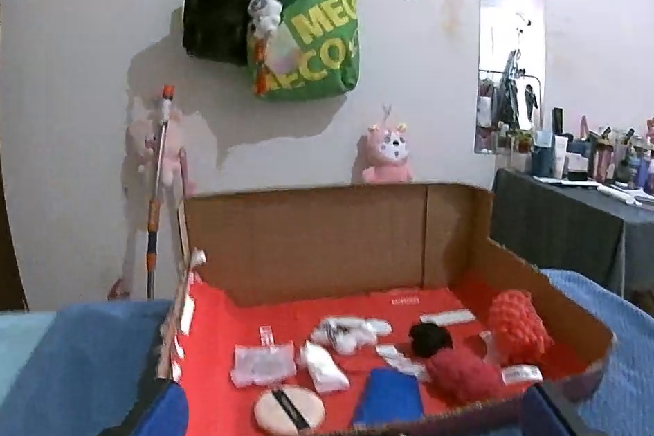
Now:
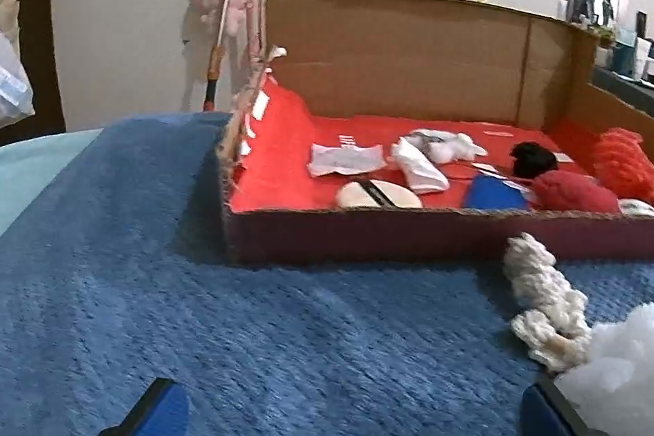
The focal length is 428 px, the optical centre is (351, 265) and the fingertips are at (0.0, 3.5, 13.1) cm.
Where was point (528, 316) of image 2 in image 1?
out of view
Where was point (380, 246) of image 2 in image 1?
out of view
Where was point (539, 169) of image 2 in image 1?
[433, 349]
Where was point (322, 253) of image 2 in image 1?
out of view
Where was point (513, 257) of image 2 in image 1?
out of view
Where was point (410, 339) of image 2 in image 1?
out of view
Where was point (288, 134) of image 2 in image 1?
[214, 339]
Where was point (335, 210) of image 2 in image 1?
out of view
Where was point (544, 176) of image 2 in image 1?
[435, 357]
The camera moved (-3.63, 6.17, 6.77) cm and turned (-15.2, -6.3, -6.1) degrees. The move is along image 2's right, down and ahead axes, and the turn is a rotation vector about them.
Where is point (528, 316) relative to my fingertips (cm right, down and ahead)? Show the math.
In image 1: out of view, so can't triangulate
Depth by eye ≈ 18.8 cm
Right of the camera ≈ 8.3 cm
Down from the camera ≈ 2.4 cm
From the fingertips = (right, down, depth) − fingertips = (8.3, 2.4, 18.8) − (0.0, 3.5, 13.1) = (8.3, -1.1, 5.7) cm
If I closed now, would that point be between the fingertips? no
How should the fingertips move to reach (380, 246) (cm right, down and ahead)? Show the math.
In image 1: out of view, so can't triangulate
Depth by eye ≈ 22.3 cm
Right of the camera = (x − centre x) × depth ÷ focal length = (380 − 351) × 22.3 ÷ 428 = 1.5 cm
Down from the camera = (y − centre y) × depth ÷ focal length = (246 − 265) × 22.3 ÷ 428 = -1.0 cm
From the fingertips = (right, down, depth) − fingertips = (1.5, -1.0, 22.3) − (0.0, 3.5, 13.1) = (1.5, -4.5, 9.2) cm
If I closed now, would that point be between the fingertips? no
